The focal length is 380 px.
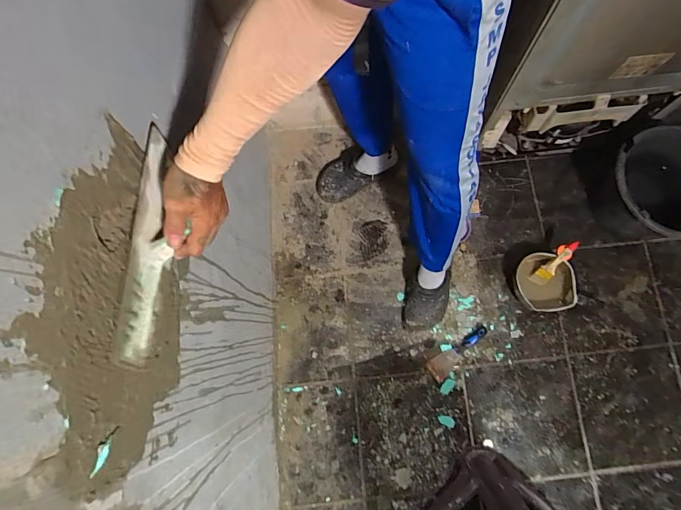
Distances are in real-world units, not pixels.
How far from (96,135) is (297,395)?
85.5 centimetres

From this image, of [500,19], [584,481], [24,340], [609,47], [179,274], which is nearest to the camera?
[24,340]

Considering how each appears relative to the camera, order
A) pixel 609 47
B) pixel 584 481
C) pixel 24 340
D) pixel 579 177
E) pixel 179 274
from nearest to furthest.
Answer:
1. pixel 24 340
2. pixel 179 274
3. pixel 609 47
4. pixel 584 481
5. pixel 579 177

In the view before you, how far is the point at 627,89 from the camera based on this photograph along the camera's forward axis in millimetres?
849

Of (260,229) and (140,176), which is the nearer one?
(140,176)

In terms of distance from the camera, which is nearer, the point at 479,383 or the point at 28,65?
the point at 28,65

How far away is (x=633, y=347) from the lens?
1016mm

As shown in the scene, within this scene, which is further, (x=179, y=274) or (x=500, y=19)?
(x=179, y=274)

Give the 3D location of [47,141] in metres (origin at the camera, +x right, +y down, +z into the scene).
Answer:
(-0.257, -0.100, 0.364)

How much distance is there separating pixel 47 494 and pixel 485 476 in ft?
2.823

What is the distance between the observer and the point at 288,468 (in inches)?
41.35

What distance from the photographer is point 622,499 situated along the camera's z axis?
0.950m

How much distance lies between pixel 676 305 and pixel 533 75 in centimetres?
80.2

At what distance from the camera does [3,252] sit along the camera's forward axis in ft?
1.025

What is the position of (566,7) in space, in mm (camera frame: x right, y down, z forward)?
(382, -418, 618)

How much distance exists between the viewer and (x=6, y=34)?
331 mm

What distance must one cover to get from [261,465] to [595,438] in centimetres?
87.0

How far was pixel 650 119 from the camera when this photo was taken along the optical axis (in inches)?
41.44

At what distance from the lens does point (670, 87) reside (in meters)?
0.880

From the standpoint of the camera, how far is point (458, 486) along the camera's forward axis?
0.904 meters

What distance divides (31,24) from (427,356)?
1.016 meters

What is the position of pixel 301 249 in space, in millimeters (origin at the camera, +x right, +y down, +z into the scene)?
(-114, -16, 1179)

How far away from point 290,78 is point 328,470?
3.289 feet
